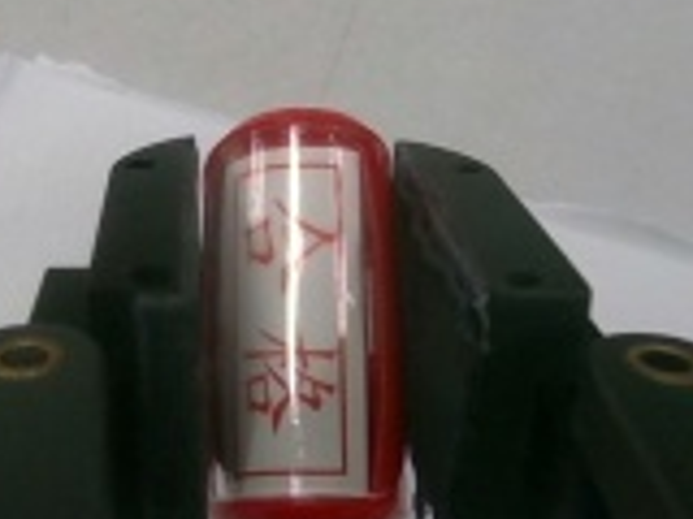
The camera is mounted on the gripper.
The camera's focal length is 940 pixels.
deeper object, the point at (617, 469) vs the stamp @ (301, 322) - The stamp @ (301, 322).
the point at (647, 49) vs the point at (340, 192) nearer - The point at (340, 192).
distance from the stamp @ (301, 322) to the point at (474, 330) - 2.3cm.
